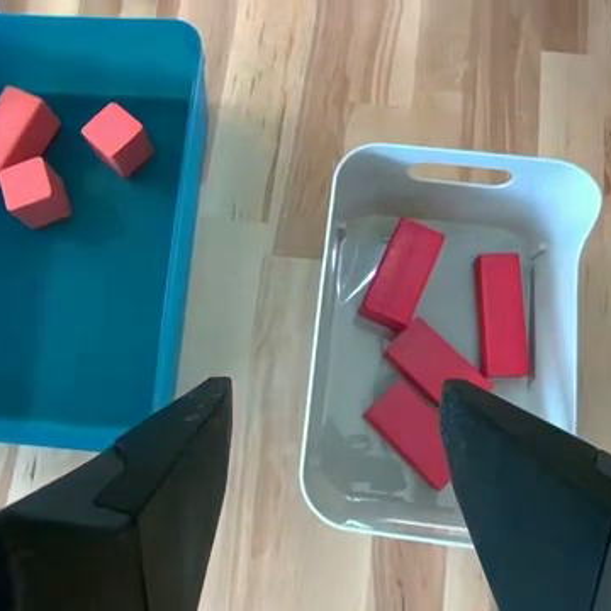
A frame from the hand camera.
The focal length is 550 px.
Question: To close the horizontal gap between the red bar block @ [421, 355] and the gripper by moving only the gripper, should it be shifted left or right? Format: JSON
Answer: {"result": "right"}

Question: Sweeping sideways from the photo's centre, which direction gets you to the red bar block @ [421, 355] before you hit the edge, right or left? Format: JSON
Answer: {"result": "right"}

